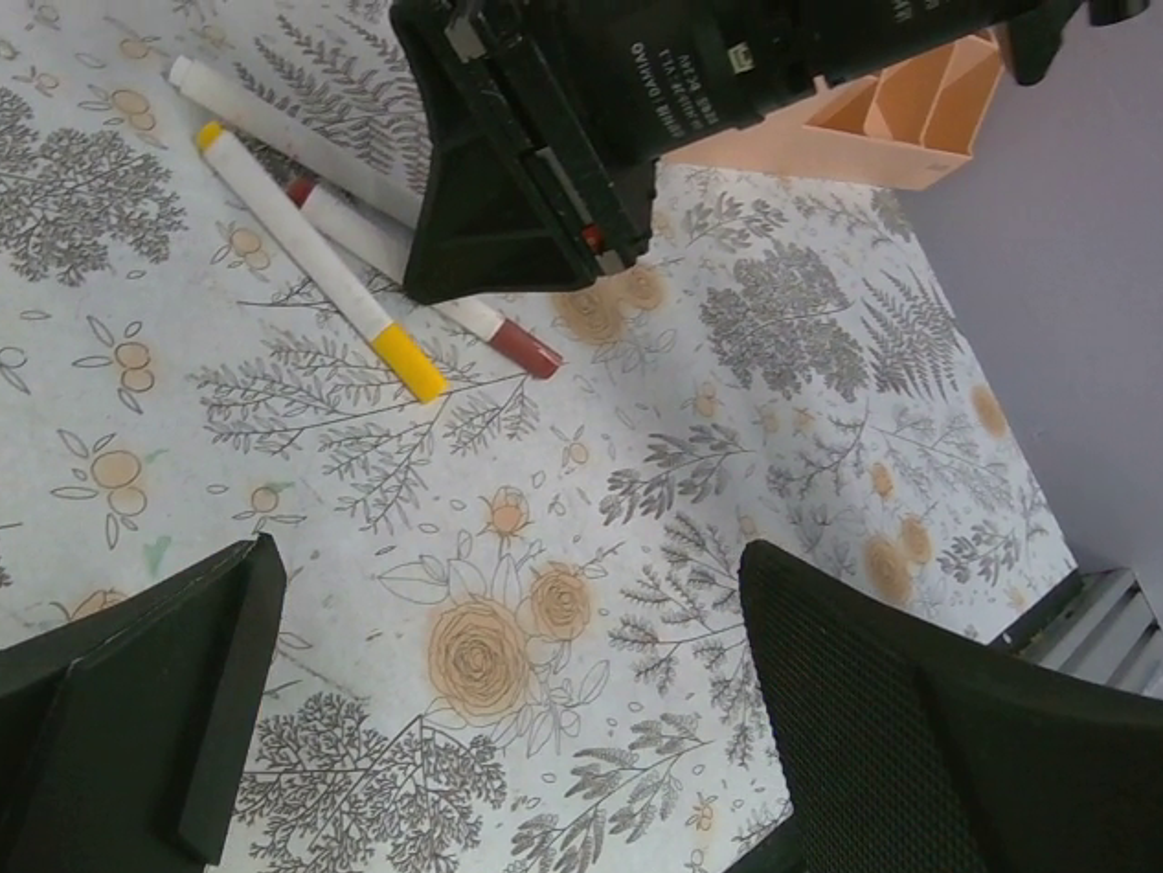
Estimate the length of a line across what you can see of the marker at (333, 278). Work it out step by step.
Physical span ~ 12.3 cm
Edge pixels: (205, 129), (435, 396)
Span in the image = sqrt((435 - 205)**2 + (396 - 129)**2) = 352 px
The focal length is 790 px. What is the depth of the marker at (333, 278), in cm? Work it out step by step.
Depth = focal length * physical span / span in the image = 790 * 12.3 / 352 = 27.6 cm
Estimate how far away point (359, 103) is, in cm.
32.7
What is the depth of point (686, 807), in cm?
29.4
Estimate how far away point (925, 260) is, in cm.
59.0
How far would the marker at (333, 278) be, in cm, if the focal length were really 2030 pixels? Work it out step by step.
Depth = focal length * physical span / span in the image = 2030 * 12.3 / 352 = 70.9 cm
